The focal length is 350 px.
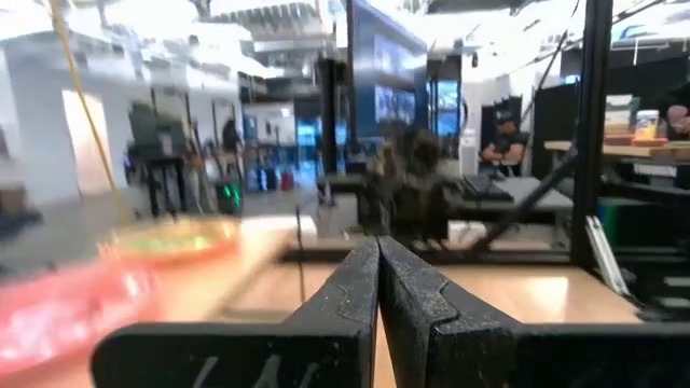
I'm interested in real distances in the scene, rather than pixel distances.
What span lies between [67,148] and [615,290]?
5.292 metres

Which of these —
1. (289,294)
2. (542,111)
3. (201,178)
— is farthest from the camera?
(201,178)

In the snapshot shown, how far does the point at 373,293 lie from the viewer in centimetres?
7.3

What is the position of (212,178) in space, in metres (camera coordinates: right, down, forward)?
(-1.821, -0.262, 4.704)

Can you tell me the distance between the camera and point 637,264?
69.1cm

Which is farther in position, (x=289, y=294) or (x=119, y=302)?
(x=289, y=294)

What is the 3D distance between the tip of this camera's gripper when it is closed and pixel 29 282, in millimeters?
353

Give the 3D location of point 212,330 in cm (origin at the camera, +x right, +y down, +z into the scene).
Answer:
(-1.4, 1.4, 3.6)

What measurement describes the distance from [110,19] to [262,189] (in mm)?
2844

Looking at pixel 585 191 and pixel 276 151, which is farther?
pixel 276 151

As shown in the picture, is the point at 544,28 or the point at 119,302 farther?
the point at 544,28

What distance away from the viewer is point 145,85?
14.510ft

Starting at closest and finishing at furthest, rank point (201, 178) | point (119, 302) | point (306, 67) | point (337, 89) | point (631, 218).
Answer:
point (119, 302)
point (337, 89)
point (631, 218)
point (201, 178)
point (306, 67)

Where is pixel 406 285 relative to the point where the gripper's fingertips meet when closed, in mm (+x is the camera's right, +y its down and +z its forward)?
(3, 0, -34)

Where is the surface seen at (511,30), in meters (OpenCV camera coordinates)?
(2.228, -2.278, 4.723)

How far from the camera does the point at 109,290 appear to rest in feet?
0.992

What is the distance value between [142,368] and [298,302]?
1.912ft

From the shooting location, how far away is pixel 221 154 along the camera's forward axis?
4.894 m

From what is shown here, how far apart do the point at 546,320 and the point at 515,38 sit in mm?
5241

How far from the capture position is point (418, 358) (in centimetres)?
6.8

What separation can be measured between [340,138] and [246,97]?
4.588 m

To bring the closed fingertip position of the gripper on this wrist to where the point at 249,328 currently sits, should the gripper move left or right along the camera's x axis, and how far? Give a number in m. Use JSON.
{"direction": "left", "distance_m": 0.021}

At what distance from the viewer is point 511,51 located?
4.778 metres

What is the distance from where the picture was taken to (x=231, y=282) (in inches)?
12.69

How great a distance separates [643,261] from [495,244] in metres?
0.275

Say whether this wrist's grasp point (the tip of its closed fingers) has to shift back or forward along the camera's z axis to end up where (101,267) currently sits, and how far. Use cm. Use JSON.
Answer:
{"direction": "forward", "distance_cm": 23.2}

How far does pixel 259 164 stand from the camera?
5452mm
